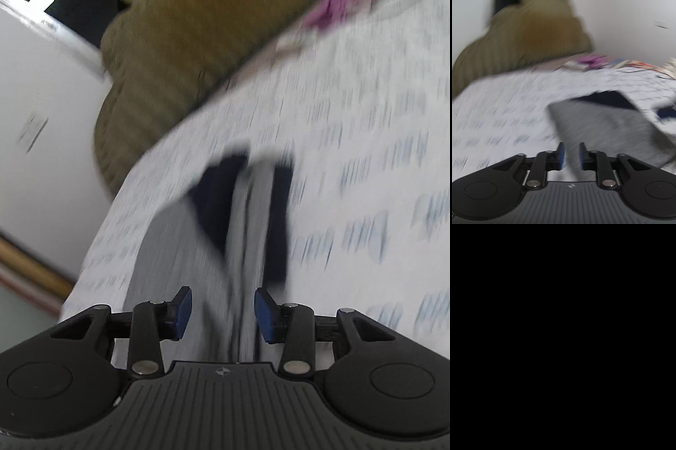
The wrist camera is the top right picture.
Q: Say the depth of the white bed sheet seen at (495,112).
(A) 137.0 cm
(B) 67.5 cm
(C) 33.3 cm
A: (C)
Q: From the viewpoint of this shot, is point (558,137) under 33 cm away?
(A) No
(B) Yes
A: (B)
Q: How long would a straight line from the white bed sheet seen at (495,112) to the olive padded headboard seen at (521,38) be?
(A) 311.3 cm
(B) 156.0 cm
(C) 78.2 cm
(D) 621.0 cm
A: (C)
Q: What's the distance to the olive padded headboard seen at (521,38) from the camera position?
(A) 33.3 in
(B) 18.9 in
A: (A)
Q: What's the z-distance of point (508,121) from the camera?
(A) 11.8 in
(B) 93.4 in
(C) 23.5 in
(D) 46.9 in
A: (A)
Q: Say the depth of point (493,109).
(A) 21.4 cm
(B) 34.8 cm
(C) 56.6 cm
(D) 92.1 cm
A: (B)
